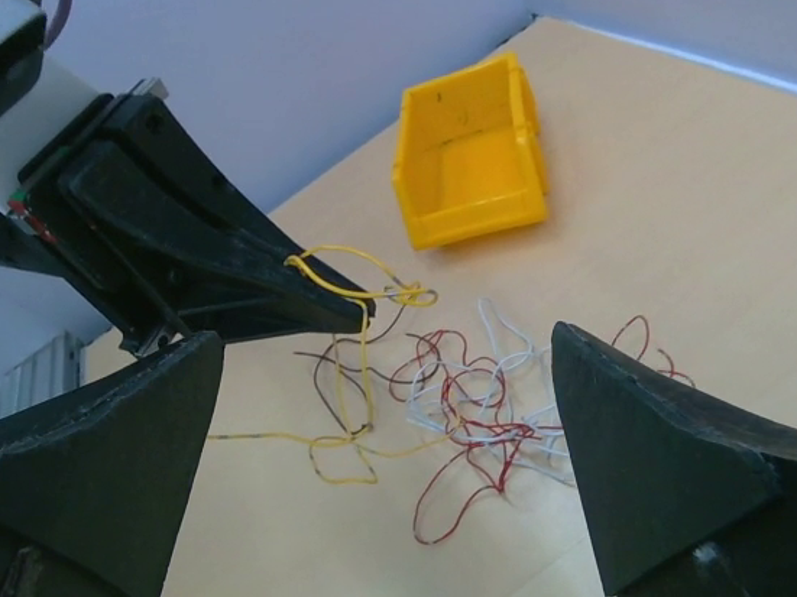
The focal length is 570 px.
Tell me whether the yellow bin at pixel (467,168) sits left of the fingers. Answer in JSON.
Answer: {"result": false}
